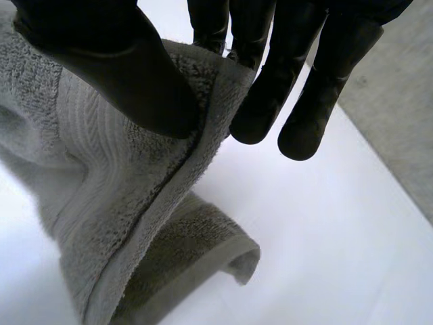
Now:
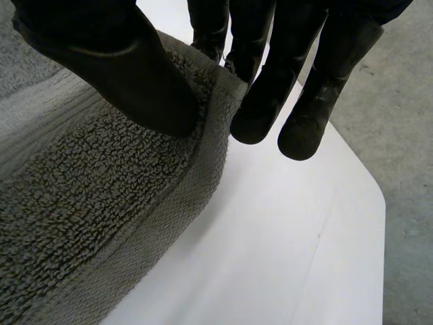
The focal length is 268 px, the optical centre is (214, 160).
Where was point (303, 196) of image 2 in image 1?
[368, 259]
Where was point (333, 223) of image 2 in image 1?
[394, 284]
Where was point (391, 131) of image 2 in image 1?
out of view
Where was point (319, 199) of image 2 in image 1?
[383, 262]
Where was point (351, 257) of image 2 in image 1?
[409, 316]
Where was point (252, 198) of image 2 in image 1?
[329, 258]
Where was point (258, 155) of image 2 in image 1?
[335, 224]
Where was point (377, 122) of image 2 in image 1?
out of view
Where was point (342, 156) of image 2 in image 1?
[410, 222]
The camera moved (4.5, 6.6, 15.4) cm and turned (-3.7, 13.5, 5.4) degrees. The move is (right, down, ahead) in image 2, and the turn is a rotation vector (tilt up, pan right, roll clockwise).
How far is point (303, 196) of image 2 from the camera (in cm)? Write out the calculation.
In image 1: (368, 259)
Lens distortion: small
Corrected for the turn = (368, 259) rotated by (3.7, -13.5, -5.4) degrees = (297, 221)
Parallax in y = 221 − 196 = 25 px
Pixels from centre = 221 − 160 = 61 px
Depth = (focal length × move down − pixels from centre × move ahead) ÷ parallax = (268 × 6.6 − 61 × 15.4) ÷ 25 = (1768.8 − 939.4) ÷ 25 = 829.4 ÷ 25 = 33.2 cm
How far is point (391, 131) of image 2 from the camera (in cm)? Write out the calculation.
In image 1: out of view, so can't triangulate
Estimated depth ≈ 50.3 cm
